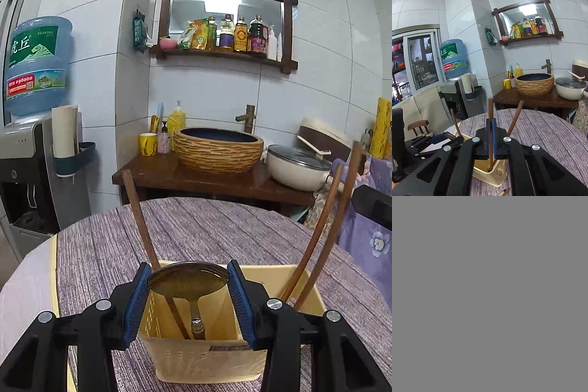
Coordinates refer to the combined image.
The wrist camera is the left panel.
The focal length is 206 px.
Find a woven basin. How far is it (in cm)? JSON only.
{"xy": [218, 149], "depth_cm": 67.6}
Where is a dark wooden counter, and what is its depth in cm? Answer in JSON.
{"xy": [161, 179], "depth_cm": 71.9}
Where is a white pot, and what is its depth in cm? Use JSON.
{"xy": [299, 166], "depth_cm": 63.8}
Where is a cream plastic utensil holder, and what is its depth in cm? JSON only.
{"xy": [208, 360], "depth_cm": 12.7}
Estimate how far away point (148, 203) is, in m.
0.55
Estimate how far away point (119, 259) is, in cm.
36.4
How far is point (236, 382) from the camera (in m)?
0.19
